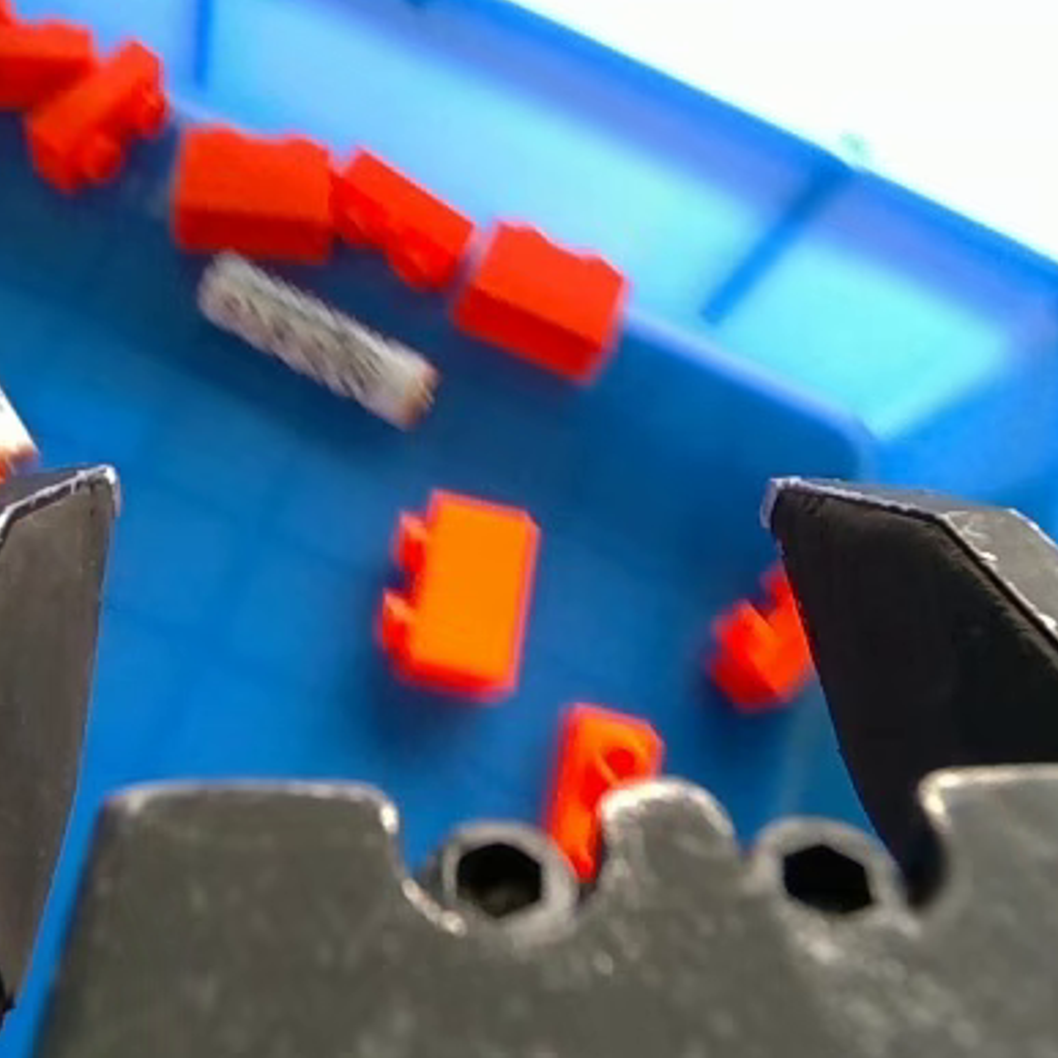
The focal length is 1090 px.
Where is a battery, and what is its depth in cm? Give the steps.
Position in the image: (277, 318)
Endpoints: (202, 277), (429, 402)
Apparent span = √((429 - 202)² + (402 - 277)²) = 259 px
Actual span ≈ 5.1 cm
Depth = focal length · actual span / apparent span = 1090 · 5.1 / 259 = 21.5 cm
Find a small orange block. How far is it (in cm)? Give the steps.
Position in the image: (452, 632)
Endpoints: (441, 686), (475, 500)
Apparent span = √((475 - 441)² + (686 - 500)²) = 189 px
Actual span ≈ 3.4 cm
Depth = focal length · actual span / apparent span = 1090 · 3.4 / 189 = 19.6 cm
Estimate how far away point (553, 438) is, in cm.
22.5
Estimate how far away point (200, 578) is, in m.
0.20
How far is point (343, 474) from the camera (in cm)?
21.3
